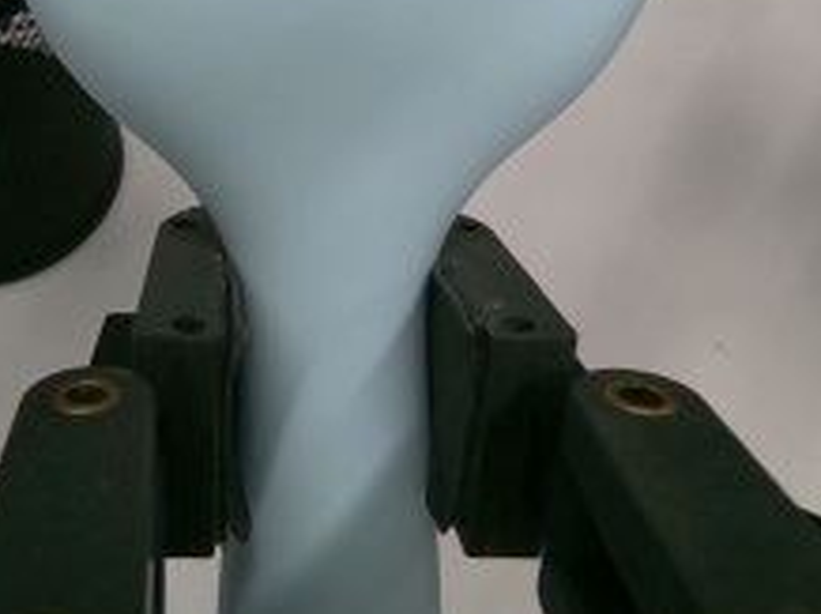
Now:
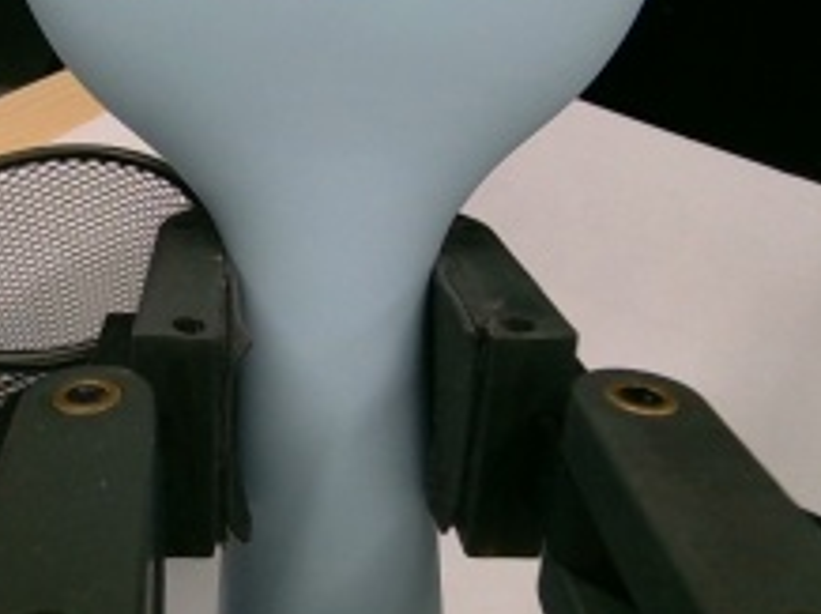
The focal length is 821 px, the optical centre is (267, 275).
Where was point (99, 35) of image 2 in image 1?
moved
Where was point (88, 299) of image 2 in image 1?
out of view
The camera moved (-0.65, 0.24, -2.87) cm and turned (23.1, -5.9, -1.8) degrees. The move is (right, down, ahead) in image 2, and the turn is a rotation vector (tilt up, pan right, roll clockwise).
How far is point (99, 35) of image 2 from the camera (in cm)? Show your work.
In image 1: it moved, so can't triangulate
Depth by eye ~ 9.2 cm
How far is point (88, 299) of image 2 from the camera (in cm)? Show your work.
In image 1: out of view, so can't triangulate
Depth by eye ~ 27.7 cm
